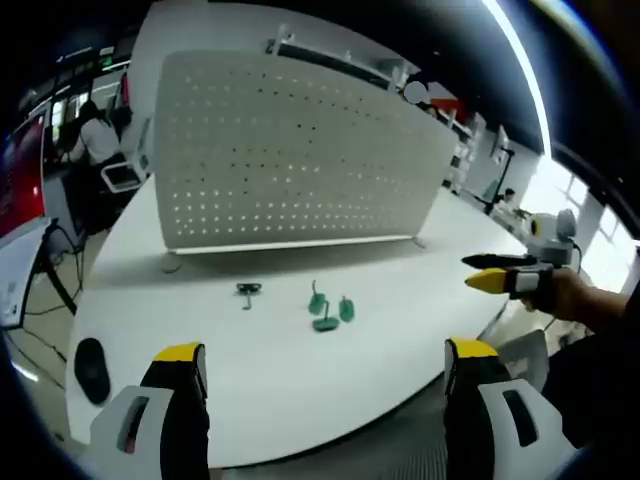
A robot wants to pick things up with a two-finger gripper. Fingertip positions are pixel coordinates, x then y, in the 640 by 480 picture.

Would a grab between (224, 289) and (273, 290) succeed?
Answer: Yes

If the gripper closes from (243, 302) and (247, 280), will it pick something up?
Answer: Yes

